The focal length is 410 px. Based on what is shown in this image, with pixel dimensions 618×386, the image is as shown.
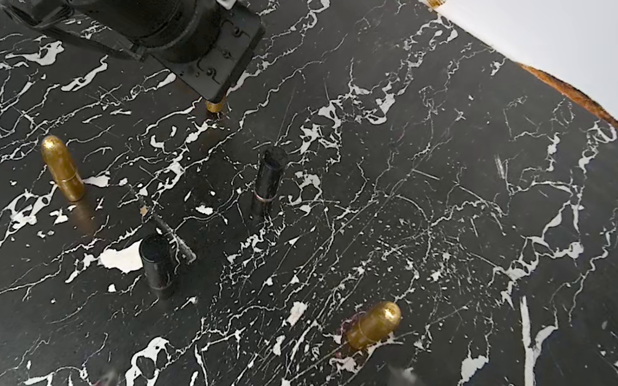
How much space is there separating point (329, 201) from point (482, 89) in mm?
245

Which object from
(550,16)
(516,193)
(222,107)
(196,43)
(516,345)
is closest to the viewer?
(196,43)

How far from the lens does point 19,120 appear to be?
35.5cm

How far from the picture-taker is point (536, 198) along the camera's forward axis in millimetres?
442

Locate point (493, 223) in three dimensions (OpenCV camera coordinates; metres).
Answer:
(0.171, 0.025, 0.417)

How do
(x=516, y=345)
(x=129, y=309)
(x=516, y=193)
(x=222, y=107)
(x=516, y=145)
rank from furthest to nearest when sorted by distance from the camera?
(x=516, y=145) > (x=516, y=193) > (x=222, y=107) > (x=516, y=345) > (x=129, y=309)

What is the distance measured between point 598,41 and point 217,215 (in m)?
0.461

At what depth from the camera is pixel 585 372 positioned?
367 mm

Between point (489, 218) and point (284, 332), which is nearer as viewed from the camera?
point (284, 332)

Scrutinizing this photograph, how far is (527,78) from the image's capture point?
20.68 inches

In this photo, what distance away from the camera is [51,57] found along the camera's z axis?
39.5 cm

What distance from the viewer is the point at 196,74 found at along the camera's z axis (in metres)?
0.280

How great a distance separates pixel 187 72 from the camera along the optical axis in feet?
0.916

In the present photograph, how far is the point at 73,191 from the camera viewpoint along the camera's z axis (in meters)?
0.323

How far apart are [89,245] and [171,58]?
16.7cm

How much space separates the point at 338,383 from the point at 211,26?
0.254 m

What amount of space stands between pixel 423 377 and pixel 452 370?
0.025 m

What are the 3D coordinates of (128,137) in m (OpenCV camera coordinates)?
(-0.173, -0.049, 0.372)

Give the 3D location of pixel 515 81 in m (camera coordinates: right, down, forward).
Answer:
(0.242, -0.126, 0.518)

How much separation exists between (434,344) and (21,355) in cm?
30.8

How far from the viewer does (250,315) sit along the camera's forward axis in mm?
325

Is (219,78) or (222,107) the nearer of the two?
(219,78)

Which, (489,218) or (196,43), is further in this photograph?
(489,218)
